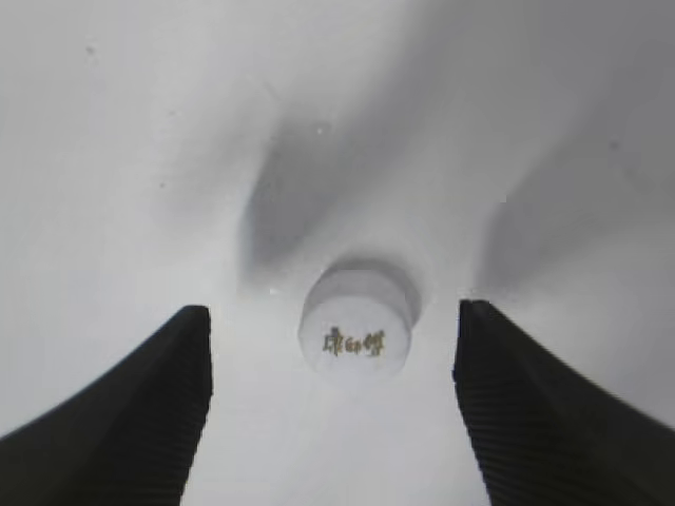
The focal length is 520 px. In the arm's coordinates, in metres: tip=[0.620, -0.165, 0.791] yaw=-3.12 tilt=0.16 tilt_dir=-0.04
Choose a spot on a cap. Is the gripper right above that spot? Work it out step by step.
Cap: at (355, 333)
Where the gripper would land: (339, 323)
Gap right in the picture ≈ 0.004 m
Gap up in the picture ≈ -0.003 m
Picture right, in the arm's axes = (cos(yaw), sin(yaw)) = (cos(-3.12), sin(-3.12)) = (-1.000, -0.022)
Picture up, in the arm's axes = (-sin(yaw), cos(yaw)) = (0.022, -1.000)
Move = gap right · picture right + gap up · picture up = 0.004 · (-1.000, -0.022) + (-0.003) · (0.022, -1.000) = (-0.004, 0.003) m
New position = tip + move = (0.620, -0.165) + (-0.004, 0.003) = (0.616, -0.162) m
Length of the move = √((-0.004)² + 0.003²) = 0.005 m
Lined up (within 0.02 m)? 0.005 < 0.02, so yes
